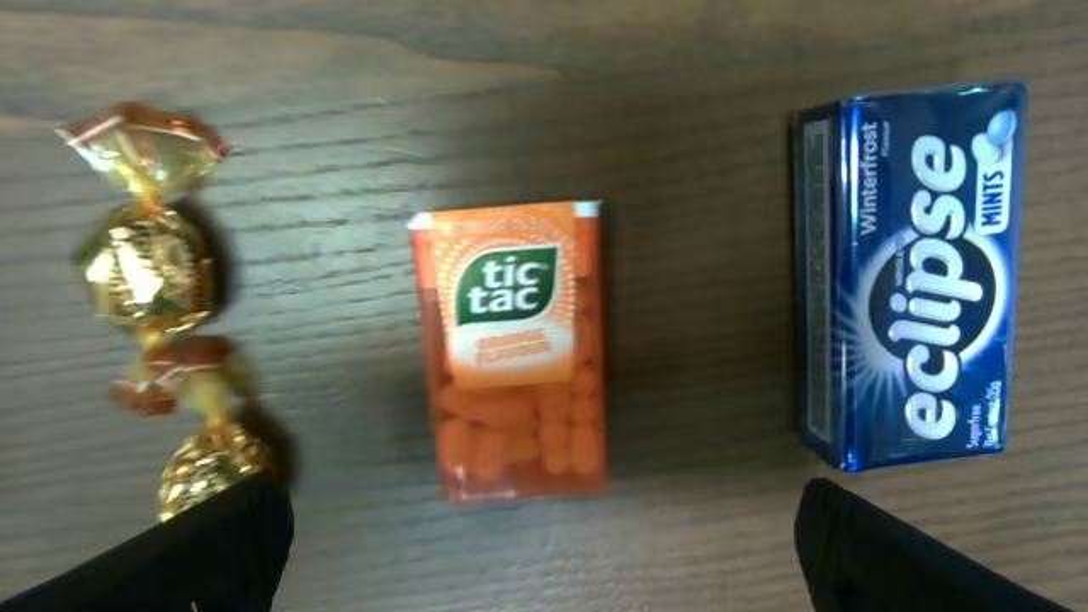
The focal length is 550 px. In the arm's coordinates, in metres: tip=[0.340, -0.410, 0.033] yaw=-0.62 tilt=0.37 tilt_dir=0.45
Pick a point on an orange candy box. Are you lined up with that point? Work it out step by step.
Orange candy box: at (509, 354)
Spot straight below the gripper: (521, 460)
Gap right in the image ≈ -0.002 m
Gap up in the image ≈ 0.024 m
Image right, in the arm's axes = (cos(yaw), sin(yaw)) = (cos(-0.62), sin(-0.62)) = (0.814, -0.581)
Image up, in the arm's axes = (-sin(yaw), cos(yaw)) = (0.581, 0.814)
Move = gap right * image right + gap up * image up = -0.002 * (0.814, -0.581) + 0.024 * (0.581, 0.814) = (0.012, 0.021) m
Target = tip + move = (0.340, -0.410) + (0.012, 0.021) = (0.352, -0.389) m
Length of the move = sqrt(0.012^2 + 0.021^2) = 0.024 m
Lined up (within 0.02 m)? 0.024 >= 0.02, so no
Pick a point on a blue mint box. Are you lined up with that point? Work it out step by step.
Blue mint box: at (915, 272)
Spot straight below the gripper: (521, 460)
Gap right in the image ≈ 0.079 m
Gap up in the image ≈ 0.041 m
Image right, in the arm's axes = (cos(yaw), sin(yaw)) = (cos(-0.62), sin(-0.62)) = (0.814, -0.581)
Image up, in the arm's axes = (-sin(yaw), cos(yaw)) = (0.581, 0.814)
Move = gap right * image right + gap up * image up = 0.079 * (0.814, -0.581) + 0.041 * (0.581, 0.814) = (0.088, -0.013) m
Target = tip + move = (0.340, -0.410) + (0.088, -0.013) = (0.428, -0.423) m
Length of the move = sqrt(0.088^2 + (-0.013)^2) = 0.089 m
Lined up (within 0.02 m)? 0.089 >= 0.02, so no
